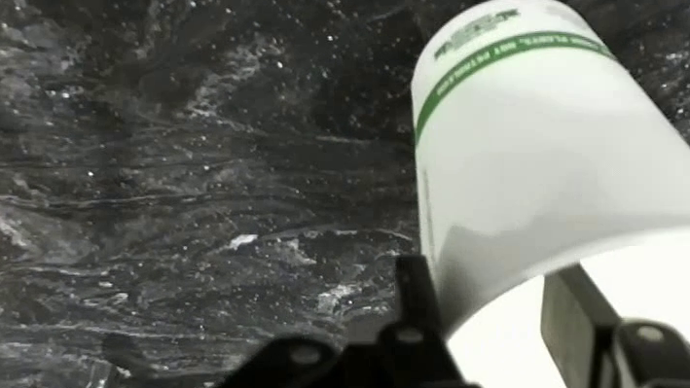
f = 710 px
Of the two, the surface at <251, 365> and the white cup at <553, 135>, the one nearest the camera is the surface at <251, 365>.
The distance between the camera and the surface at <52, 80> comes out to 0.287 m.
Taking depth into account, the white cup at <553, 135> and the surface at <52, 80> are 0.206 m apart.
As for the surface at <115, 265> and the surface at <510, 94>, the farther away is the surface at <115, 265>.
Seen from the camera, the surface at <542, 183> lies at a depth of 0.156 m.
